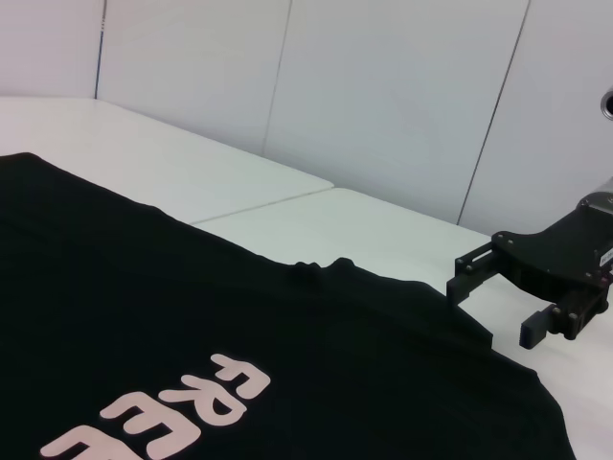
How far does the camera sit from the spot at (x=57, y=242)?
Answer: 52 cm
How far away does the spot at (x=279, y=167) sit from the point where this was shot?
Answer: 99 cm
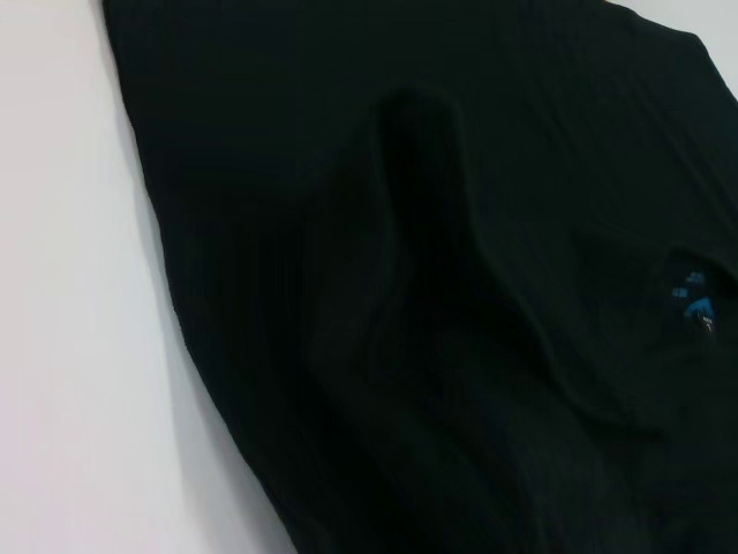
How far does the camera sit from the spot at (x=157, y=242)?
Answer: 23 cm
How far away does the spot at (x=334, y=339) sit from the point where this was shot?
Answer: 23 cm
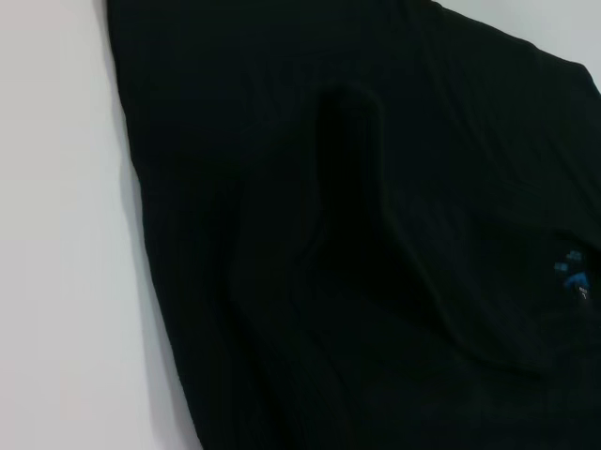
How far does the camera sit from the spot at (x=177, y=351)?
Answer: 21 cm
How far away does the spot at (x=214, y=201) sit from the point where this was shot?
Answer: 26 cm
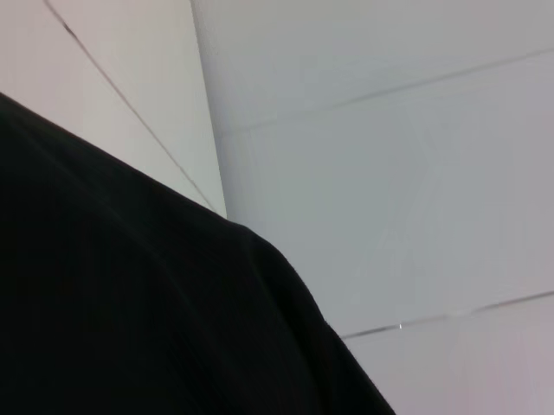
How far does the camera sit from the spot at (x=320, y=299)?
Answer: 76 cm
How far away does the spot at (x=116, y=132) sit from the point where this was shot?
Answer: 42 cm
